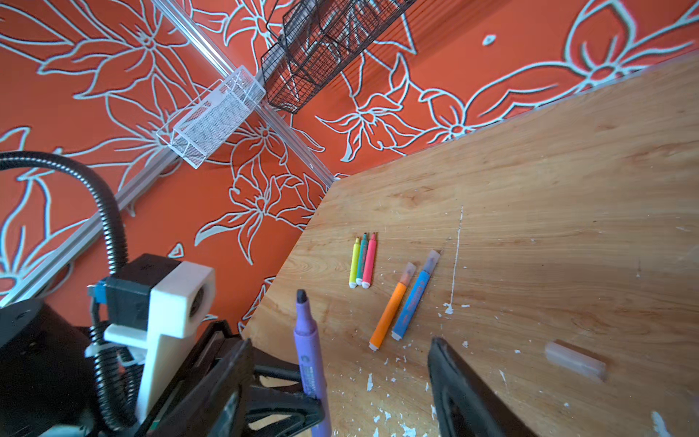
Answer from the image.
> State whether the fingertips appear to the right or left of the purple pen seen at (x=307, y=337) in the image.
right
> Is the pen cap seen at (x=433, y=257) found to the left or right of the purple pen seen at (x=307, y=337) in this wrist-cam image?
right
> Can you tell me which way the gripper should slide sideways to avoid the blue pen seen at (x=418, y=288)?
left
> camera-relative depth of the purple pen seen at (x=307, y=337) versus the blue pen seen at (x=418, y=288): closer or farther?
closer
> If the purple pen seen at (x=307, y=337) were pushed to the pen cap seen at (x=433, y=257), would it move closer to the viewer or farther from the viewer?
farther
